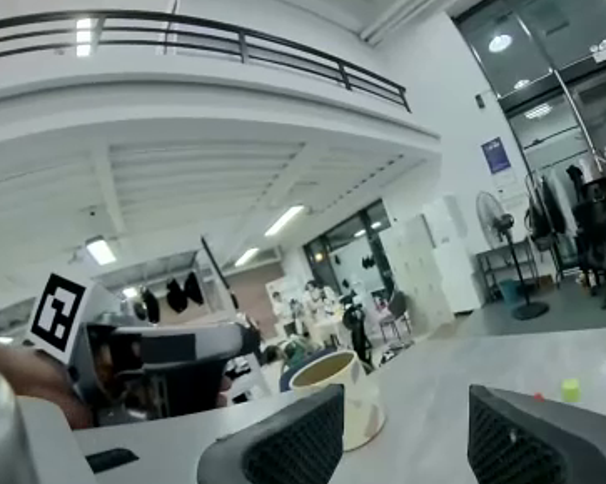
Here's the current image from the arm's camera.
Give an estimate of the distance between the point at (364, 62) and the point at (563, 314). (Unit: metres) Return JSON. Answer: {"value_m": 4.44}
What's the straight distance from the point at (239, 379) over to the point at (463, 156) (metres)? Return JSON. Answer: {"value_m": 3.76}
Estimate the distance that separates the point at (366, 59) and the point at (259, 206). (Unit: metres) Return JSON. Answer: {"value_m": 2.93}
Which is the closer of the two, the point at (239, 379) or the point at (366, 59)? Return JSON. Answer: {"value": "point at (239, 379)"}
